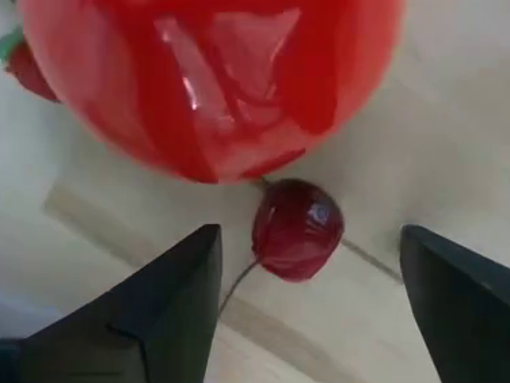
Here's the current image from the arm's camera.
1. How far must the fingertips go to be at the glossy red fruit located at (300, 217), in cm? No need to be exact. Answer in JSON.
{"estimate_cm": 2}
